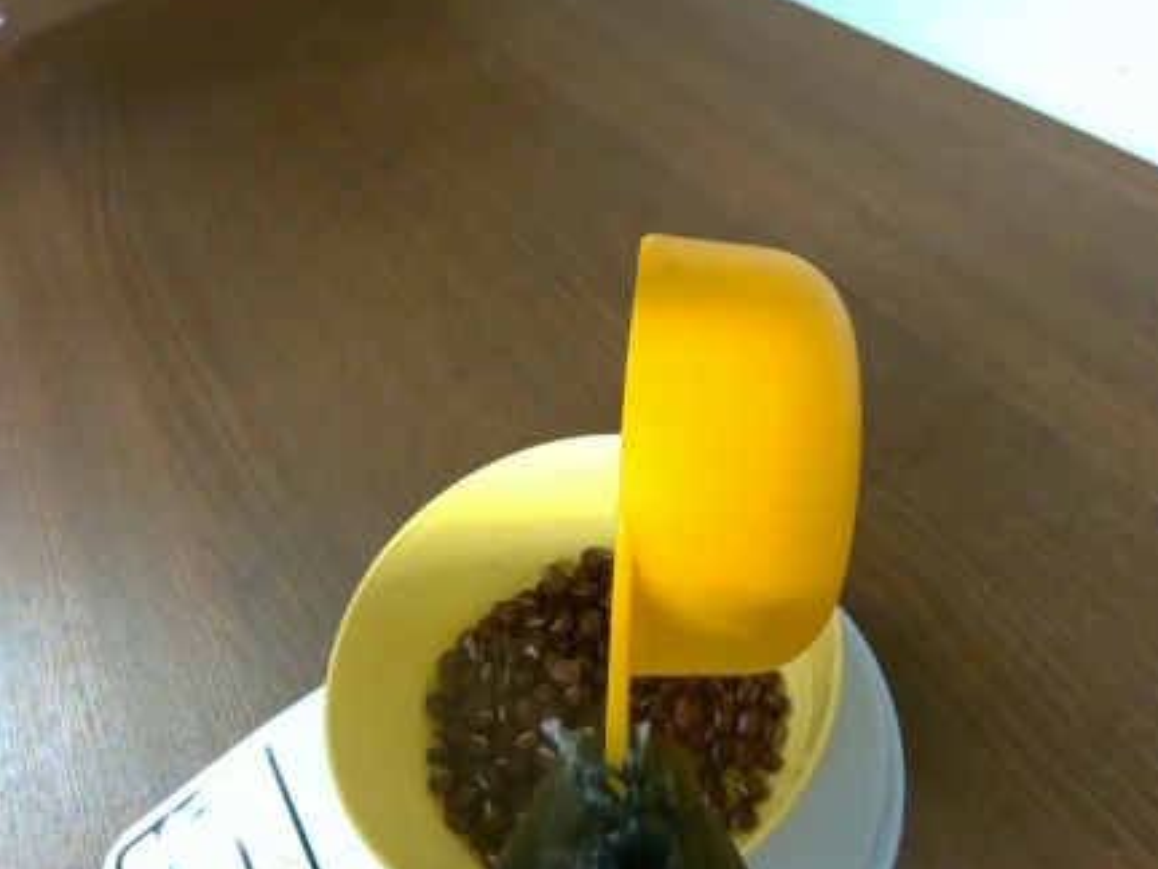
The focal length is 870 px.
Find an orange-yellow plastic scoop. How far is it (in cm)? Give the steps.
Location: (743, 368)
Edges: (621, 497), (853, 511)
Size in the image = √((853 − 621)² + (511 − 497)²) = 232 px
Real size ≈ 2.9 cm
Distance from the camera = focal length × real size / size in the image = 870 × 2.9 / 232 = 10.9 cm
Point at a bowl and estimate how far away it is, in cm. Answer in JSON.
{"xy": [524, 513], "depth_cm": 24.1}
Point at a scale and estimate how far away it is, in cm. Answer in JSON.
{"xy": [245, 864], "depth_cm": 24.6}
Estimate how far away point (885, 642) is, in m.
0.275
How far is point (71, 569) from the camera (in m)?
0.353
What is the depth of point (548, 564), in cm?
25.2
